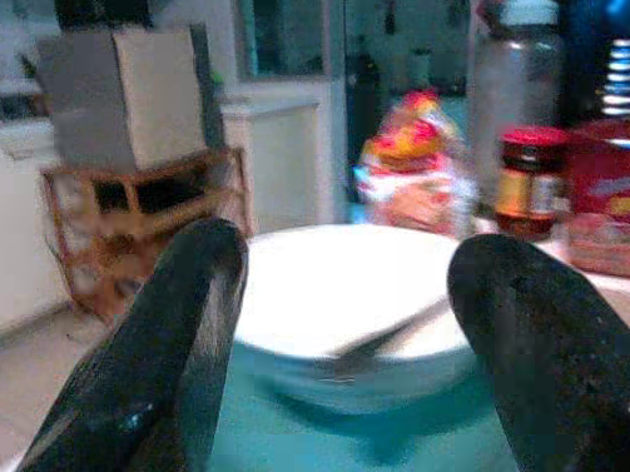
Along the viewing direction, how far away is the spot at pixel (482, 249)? 9.2 cm
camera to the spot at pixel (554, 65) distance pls 51.7 cm
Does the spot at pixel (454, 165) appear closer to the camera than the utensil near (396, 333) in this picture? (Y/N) N
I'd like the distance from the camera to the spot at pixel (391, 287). 33.0 cm
